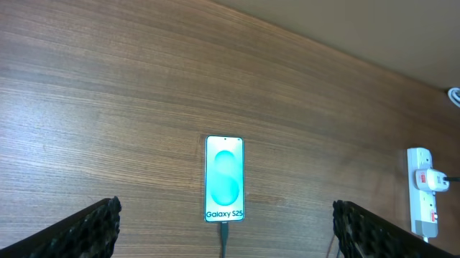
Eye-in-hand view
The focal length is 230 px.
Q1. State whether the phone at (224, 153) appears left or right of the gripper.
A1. left

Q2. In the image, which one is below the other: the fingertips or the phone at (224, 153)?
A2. the fingertips

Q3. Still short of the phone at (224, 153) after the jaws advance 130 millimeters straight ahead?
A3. yes

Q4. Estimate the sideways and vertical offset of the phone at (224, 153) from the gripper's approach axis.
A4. 10 millimeters to the left, 148 millimeters down

